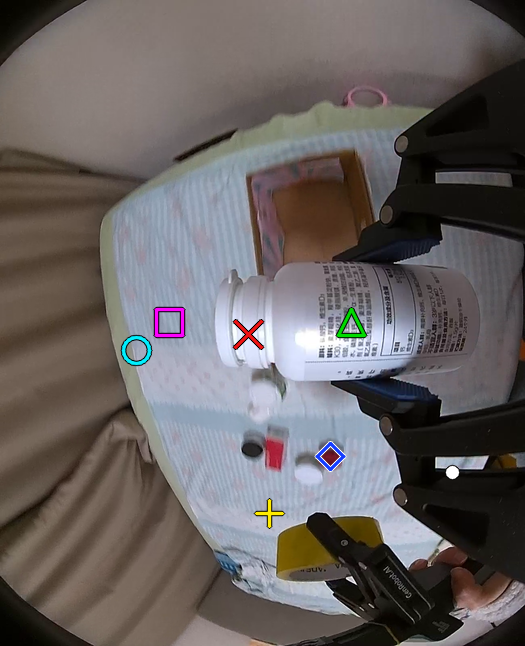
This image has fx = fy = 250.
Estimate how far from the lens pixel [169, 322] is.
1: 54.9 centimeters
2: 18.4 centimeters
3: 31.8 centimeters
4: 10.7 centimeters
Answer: 1
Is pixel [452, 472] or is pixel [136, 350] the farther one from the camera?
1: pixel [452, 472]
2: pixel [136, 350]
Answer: 2
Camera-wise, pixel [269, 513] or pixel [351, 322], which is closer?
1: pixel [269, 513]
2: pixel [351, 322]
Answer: 2
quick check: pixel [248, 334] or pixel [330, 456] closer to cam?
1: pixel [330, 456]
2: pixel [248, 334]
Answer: 2
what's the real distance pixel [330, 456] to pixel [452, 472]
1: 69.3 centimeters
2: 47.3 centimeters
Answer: 2
